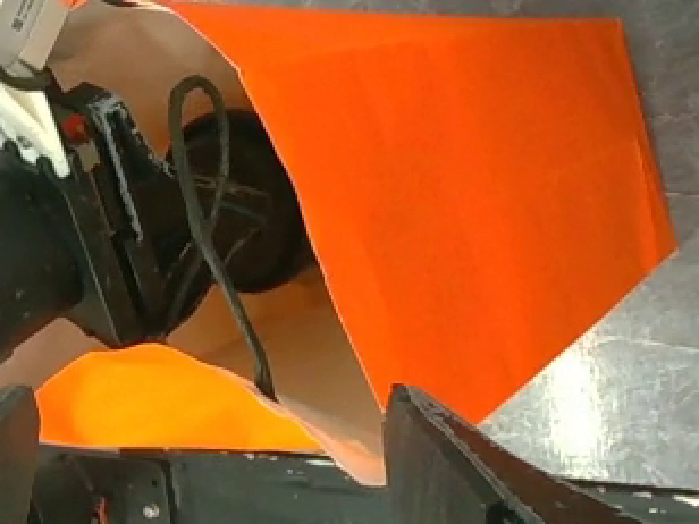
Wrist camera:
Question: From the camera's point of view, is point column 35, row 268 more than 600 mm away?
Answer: Nope.

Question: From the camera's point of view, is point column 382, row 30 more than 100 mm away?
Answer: Yep.

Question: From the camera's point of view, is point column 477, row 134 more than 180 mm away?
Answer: Yep.

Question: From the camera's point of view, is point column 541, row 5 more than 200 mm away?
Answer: Yep.

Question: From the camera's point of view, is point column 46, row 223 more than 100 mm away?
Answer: Yep.

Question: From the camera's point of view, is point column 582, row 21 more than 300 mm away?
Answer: Yep.

